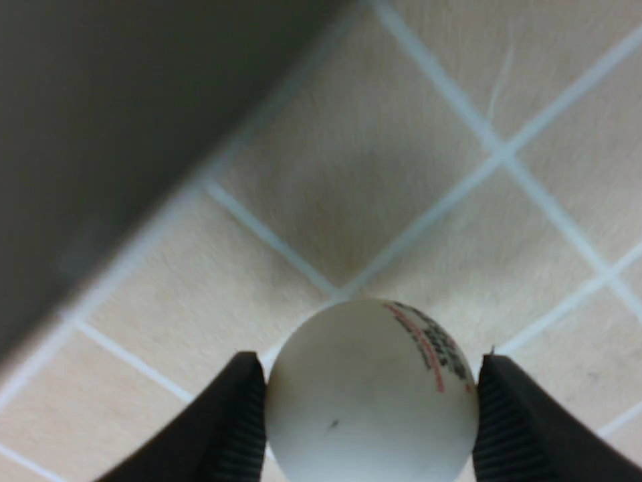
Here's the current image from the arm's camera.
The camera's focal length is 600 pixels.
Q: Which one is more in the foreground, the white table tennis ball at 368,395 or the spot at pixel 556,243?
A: white table tennis ball at 368,395
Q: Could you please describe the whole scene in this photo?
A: A black two-fingered gripper holds a white ball with red and black markings above a tiled floor. The tiles are beige with pale grout lines between them. A large dark surface fills the upper left corner.
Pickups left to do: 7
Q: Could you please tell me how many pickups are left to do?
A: 7 pickups
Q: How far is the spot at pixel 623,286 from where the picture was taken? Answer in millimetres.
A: 134
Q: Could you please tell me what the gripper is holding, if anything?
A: The gripper is holding a white ball with red and black markings.
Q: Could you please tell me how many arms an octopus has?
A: An octopus has eight arms.
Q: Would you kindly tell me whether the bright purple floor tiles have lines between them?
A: The floor tiles are actually beige rather than bright purple, and they do have pale lines between them.
